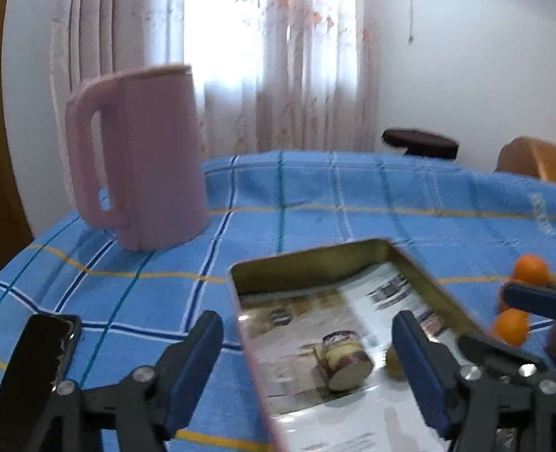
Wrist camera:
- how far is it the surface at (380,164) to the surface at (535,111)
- 2400 mm
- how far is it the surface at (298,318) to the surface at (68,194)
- 807 mm
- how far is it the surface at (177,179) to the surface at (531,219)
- 563 mm
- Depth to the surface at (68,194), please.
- 695 mm
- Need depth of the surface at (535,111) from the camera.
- 1556 mm
